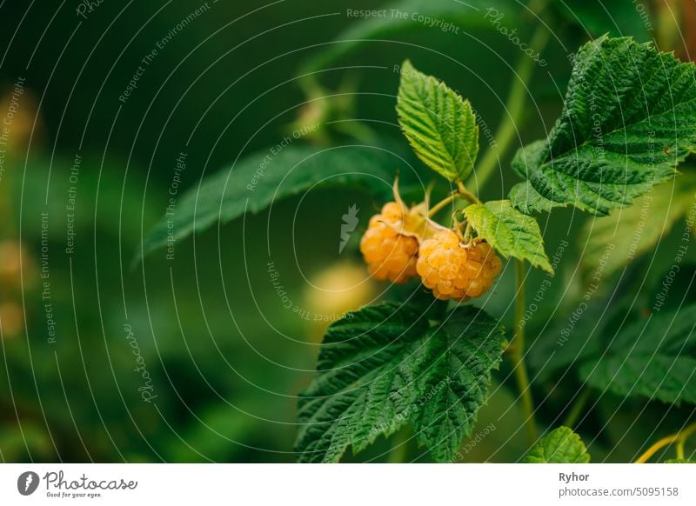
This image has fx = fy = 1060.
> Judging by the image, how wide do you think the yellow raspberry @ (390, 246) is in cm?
The yellow raspberry @ (390, 246): about 1.8 centimetres.
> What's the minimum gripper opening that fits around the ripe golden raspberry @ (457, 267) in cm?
Close to 1.7 centimetres.
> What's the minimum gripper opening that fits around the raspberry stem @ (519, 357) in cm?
Probably around 0.3 centimetres.
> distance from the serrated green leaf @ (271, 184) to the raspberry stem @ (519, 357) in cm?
They're about 8.4 centimetres apart.
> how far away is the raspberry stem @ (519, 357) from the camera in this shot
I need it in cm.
That's 26.1 centimetres.
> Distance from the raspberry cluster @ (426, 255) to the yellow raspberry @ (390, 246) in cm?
The distance is about 1.3 centimetres.
